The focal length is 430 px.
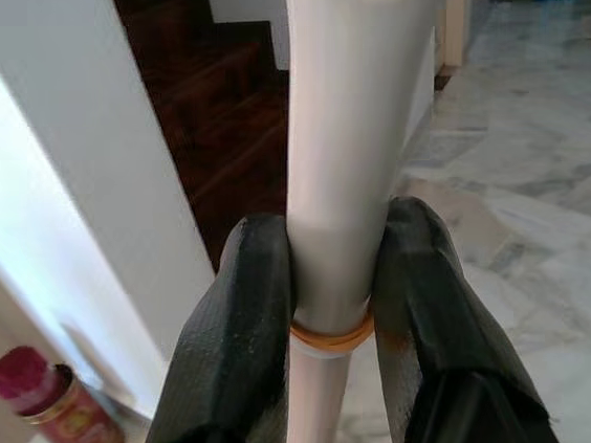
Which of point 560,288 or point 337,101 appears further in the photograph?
point 560,288

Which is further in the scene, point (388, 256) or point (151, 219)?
point (151, 219)

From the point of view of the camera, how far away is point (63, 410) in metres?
0.763

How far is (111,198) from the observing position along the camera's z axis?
477 mm

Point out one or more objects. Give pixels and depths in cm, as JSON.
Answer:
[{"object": "white broom handle", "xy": [342, 170], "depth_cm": 6.9}]

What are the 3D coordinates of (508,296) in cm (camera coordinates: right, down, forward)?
(51.8, 18.3, 103.0)

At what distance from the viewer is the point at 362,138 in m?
0.066

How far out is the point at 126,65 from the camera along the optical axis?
44.2 centimetres

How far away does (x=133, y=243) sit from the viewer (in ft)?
1.715

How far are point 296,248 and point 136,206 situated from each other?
0.463m

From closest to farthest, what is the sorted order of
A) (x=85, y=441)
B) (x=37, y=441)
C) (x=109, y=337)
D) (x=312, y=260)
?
(x=312, y=260)
(x=109, y=337)
(x=85, y=441)
(x=37, y=441)

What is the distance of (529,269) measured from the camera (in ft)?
3.566

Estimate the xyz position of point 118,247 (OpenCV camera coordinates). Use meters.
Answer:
(-0.209, 0.031, 0.507)

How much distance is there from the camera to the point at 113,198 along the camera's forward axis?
0.479 metres

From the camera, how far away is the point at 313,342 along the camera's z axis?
0.096m

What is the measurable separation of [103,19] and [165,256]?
29.1 cm

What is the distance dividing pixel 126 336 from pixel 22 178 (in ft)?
0.928
